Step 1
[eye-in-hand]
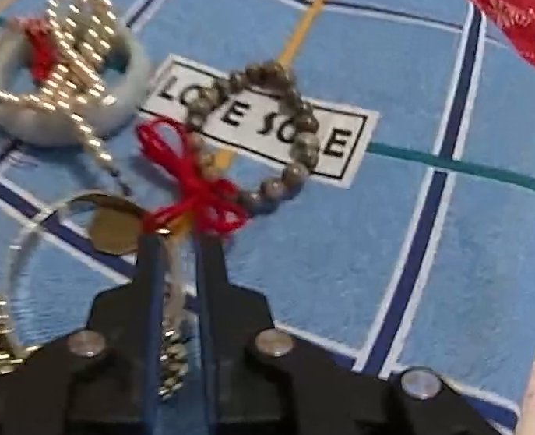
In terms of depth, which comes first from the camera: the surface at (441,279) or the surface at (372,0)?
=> the surface at (441,279)
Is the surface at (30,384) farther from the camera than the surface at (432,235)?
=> no
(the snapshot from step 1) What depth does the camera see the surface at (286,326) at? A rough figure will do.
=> about 14 cm
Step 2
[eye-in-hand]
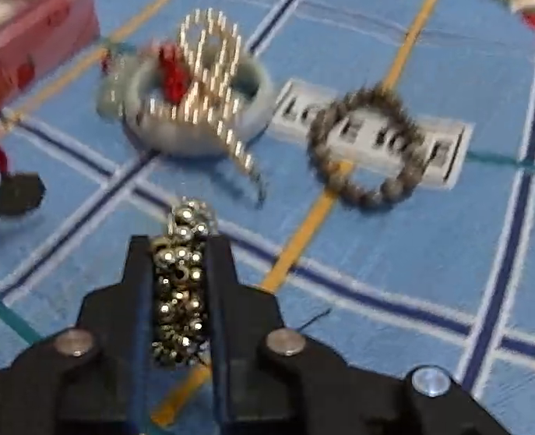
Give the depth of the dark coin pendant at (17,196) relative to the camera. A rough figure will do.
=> about 17 cm
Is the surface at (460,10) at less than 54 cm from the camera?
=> yes
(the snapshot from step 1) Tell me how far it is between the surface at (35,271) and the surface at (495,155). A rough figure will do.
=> about 17 cm
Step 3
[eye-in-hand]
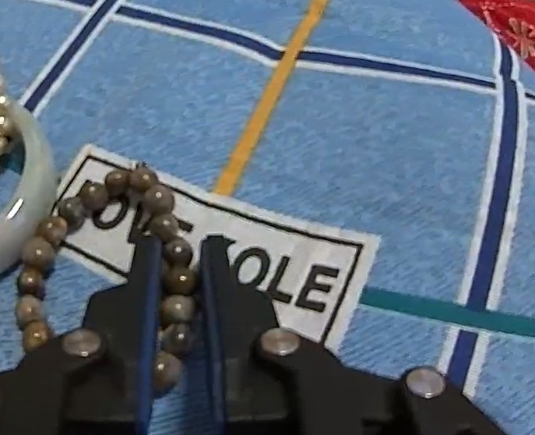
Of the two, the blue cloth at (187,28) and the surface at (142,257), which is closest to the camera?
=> the surface at (142,257)
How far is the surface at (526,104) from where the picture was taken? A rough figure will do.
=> about 13 cm
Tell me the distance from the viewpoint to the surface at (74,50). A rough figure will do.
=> about 16 cm
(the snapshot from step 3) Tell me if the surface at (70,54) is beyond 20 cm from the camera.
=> no
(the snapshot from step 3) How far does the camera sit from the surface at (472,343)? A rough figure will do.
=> about 11 cm
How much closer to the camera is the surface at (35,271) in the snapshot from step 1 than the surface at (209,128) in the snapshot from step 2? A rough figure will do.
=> 4 cm
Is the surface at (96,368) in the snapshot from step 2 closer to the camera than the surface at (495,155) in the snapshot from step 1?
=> yes
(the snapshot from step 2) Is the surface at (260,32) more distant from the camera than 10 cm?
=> yes
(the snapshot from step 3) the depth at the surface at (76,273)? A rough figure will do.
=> about 12 cm
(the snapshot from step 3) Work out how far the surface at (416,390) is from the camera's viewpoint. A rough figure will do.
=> about 7 cm
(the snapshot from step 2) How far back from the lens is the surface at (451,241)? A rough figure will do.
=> about 17 cm
